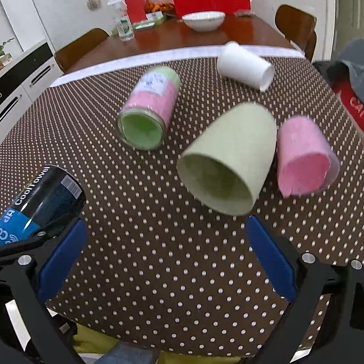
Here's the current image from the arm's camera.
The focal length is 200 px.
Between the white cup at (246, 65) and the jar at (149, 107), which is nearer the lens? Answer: the jar
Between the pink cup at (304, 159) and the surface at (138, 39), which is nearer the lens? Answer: the pink cup at (304, 159)
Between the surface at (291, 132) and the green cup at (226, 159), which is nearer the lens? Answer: the green cup at (226, 159)
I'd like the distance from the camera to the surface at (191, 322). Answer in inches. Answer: ~5.8 in
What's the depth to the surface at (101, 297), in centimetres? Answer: ~16.8 cm
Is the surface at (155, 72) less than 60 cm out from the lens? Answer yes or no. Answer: yes
